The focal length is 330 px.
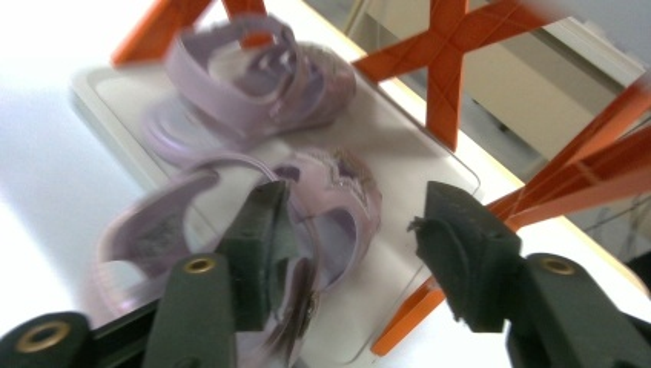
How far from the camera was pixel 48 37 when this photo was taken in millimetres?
223

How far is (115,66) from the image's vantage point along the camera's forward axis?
21.6 centimetres

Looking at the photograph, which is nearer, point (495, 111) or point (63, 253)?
point (63, 253)

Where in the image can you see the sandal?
(307,201)

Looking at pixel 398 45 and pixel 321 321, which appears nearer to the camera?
pixel 321 321

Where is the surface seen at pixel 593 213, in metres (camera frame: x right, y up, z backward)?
(1.550, -0.174, -1.912)

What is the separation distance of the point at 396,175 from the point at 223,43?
16.3cm

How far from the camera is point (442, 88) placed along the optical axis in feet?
1.06

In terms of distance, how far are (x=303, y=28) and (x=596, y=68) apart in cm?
162.2

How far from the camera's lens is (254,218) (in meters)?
0.08

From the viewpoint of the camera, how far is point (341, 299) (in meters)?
0.18

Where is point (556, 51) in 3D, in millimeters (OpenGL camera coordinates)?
(1048, 601, -1498)

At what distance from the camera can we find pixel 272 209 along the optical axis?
86mm

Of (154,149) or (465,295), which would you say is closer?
(465,295)

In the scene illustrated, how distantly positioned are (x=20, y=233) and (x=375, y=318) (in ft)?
0.57

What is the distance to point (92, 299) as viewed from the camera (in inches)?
5.58

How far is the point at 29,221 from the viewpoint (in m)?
0.15

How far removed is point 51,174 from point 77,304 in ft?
0.23
